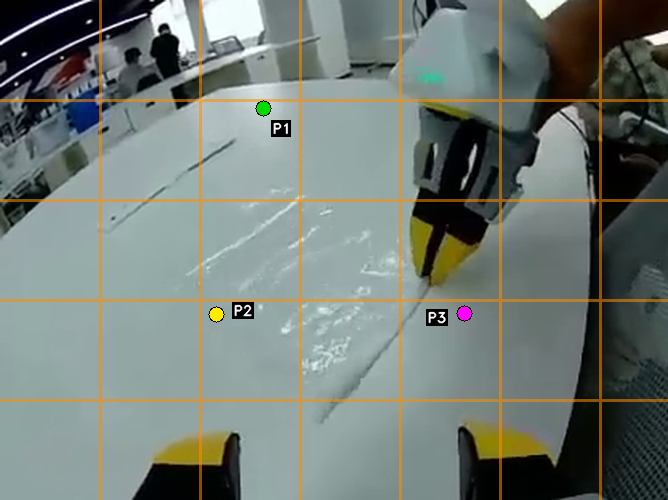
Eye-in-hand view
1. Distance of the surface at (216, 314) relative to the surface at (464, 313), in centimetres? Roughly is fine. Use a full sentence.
A straight line from the surface at (464, 313) to the surface at (216, 314) would be 20 cm long.
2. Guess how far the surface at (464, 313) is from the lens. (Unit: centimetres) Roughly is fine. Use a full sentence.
From the viewpoint of this photo, the surface at (464, 313) is 23 cm away.
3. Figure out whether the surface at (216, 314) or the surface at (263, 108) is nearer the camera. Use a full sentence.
Of the surface at (263, 108) and the surface at (216, 314), the shallower in depth is the surface at (216, 314).
